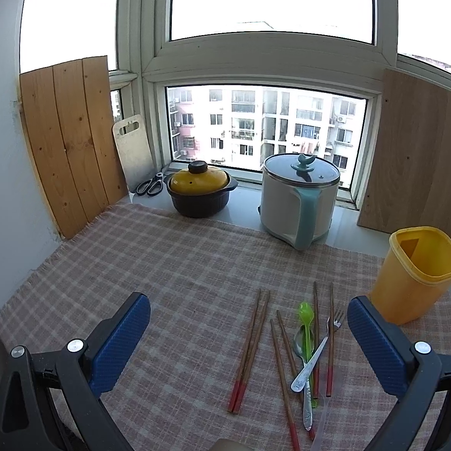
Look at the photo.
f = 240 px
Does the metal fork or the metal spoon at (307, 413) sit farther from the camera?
the metal fork
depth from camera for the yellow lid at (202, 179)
approx. 55.8 cm
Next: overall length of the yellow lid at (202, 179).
approx. 14.4 cm
